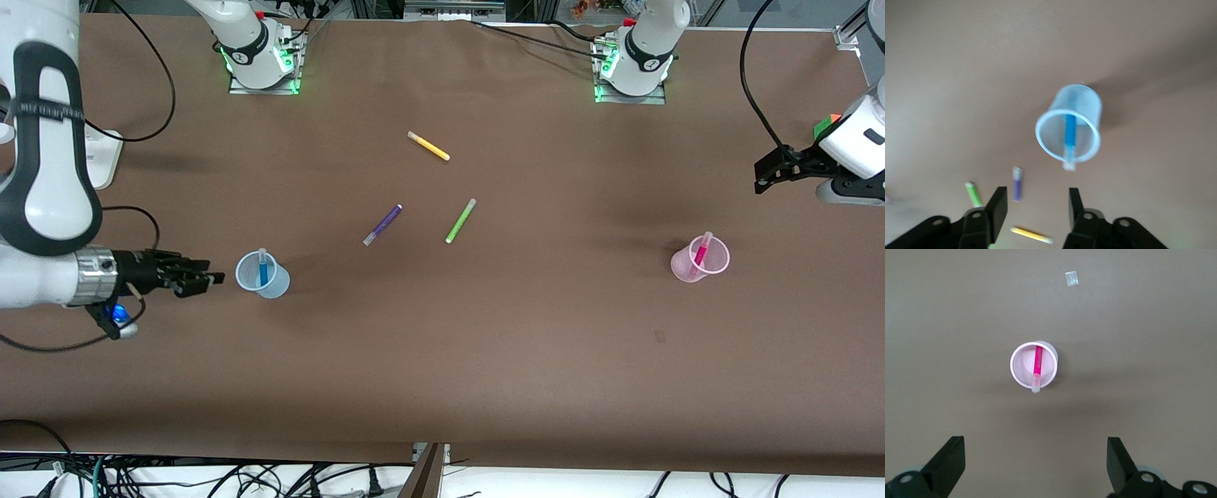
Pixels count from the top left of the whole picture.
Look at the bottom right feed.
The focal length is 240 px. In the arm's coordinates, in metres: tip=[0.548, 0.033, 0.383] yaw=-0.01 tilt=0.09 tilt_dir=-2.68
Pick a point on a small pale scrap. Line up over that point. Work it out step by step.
Small pale scrap: pixel (1072, 278)
Spot straight below the gripper: (1062, 355)
Offset right in the picture ≈ 0.026 m
Offset up in the picture ≈ 0.170 m
Picture right, in the arm's axes = (cos(yaw), sin(yaw)) = (cos(-0.01), sin(-0.01)) = (1.000, -0.010)
Picture up, in the arm's axes = (-sin(yaw), cos(yaw)) = (0.010, 1.000)
Move = offset right * picture right + offset up * picture up = 0.026 * (1.000, -0.010) + 0.170 * (0.010, 1.000) = (0.028, 0.170) m
Goal = tip + move = (0.548, 0.033) + (0.028, 0.170) = (0.576, 0.203) m
Distance to move = sqrt(0.028^2 + 0.170^2) = 0.172 m
Lined up to begin with (within 0.02 m)? 0.172 >= 0.02, so no
